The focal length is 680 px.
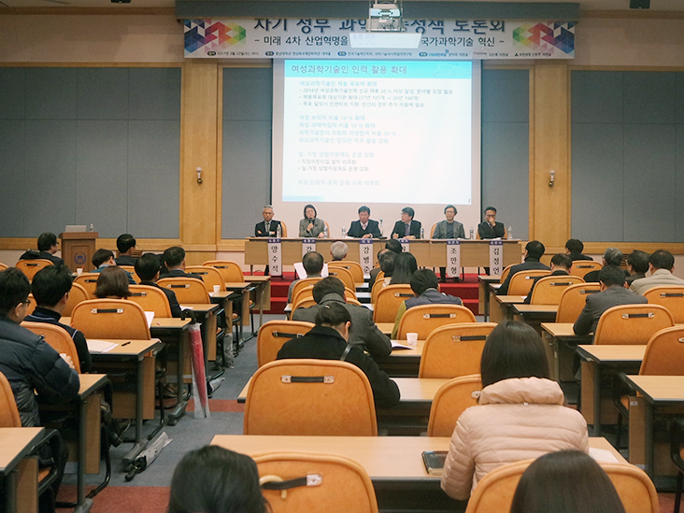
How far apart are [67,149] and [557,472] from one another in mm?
12163

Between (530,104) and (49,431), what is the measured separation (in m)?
10.4

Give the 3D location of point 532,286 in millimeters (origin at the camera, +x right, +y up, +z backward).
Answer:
(1704, -268, -6056)

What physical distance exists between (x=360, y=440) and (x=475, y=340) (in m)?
1.12

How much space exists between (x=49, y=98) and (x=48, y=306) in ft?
31.7

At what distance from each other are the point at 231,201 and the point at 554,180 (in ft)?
18.0

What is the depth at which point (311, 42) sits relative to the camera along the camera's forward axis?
11186 millimetres

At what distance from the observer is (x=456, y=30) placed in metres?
11.0

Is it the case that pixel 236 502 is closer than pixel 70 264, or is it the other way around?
pixel 236 502

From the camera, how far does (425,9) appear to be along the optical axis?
11017mm

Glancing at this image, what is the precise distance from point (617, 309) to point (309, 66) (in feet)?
28.1

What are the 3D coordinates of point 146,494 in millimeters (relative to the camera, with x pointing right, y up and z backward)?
(-957, -1168, -3407)

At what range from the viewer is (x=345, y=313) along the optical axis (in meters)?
2.89

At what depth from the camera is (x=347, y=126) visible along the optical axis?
36.9ft

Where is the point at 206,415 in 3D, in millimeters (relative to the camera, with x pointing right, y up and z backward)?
(-912, -1069, -4656)

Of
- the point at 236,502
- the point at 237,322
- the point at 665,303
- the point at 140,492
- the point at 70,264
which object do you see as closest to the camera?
the point at 236,502

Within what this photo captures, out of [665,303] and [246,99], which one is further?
[246,99]

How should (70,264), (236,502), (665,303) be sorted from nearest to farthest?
1. (236,502)
2. (665,303)
3. (70,264)

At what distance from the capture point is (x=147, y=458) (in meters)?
3.81

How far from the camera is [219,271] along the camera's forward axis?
6.78 metres

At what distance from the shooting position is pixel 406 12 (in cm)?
1104

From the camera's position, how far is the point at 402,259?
214 inches
